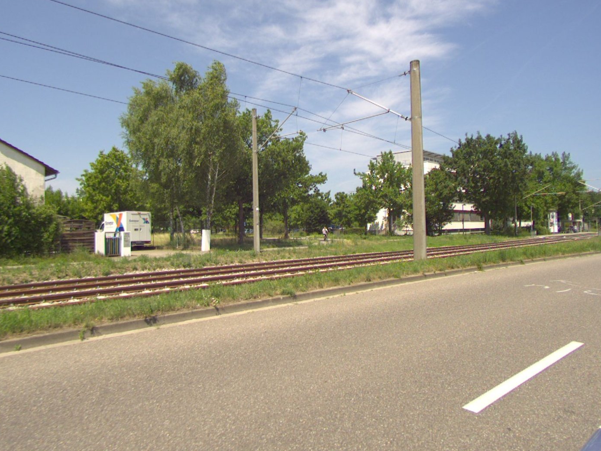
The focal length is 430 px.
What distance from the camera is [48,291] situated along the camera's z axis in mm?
11015

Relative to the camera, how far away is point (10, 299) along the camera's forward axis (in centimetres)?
902

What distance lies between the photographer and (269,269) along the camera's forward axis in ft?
54.2

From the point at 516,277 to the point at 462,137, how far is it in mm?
55827

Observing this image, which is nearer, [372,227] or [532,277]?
[532,277]

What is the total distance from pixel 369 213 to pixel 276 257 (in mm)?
51607

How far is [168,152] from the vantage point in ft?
91.8

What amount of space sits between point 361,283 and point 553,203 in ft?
264

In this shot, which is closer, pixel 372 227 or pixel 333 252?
pixel 333 252

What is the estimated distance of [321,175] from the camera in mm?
54314

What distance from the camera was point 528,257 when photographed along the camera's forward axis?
15043mm

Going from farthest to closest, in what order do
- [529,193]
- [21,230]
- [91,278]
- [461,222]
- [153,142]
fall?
[461,222] → [529,193] → [153,142] → [21,230] → [91,278]

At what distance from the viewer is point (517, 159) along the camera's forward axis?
53.4 metres

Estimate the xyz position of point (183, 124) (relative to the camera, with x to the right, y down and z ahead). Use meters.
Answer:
(-7.14, -5.93, 25.60)

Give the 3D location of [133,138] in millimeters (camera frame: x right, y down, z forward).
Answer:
(-11544, -5800, 28811)

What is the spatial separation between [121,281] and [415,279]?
27.5ft

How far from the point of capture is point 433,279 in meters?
10.7

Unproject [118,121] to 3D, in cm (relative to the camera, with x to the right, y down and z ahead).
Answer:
(-1299, -714, 2965)

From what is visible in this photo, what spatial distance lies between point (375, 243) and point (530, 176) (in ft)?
118

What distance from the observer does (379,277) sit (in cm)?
984

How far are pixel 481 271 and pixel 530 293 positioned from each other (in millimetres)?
3350

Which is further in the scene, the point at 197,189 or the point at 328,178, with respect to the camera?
the point at 328,178

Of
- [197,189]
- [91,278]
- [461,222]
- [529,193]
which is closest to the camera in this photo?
[91,278]
